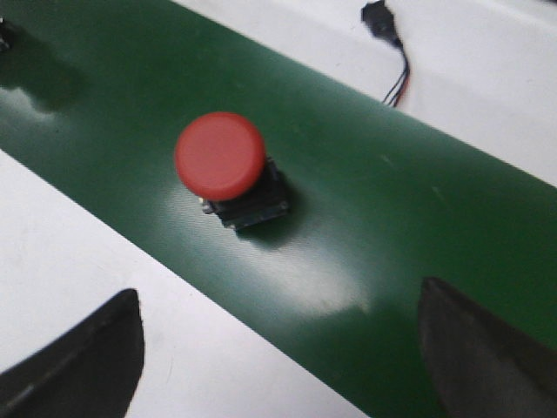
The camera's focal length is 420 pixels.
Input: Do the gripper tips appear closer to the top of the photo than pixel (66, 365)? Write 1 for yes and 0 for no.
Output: 1.
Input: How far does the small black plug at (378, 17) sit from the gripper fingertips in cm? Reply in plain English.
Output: Straight-line range from the fingertips to the small black plug at (378, 17): 28.0 centimetres.
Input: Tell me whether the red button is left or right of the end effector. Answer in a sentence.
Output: Relative to my fingers, the red button is on my left.
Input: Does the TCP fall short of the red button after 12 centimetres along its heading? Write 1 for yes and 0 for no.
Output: 0
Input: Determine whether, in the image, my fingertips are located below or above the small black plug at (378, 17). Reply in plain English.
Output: The fingertips appear below the small black plug at (378, 17) in the image.
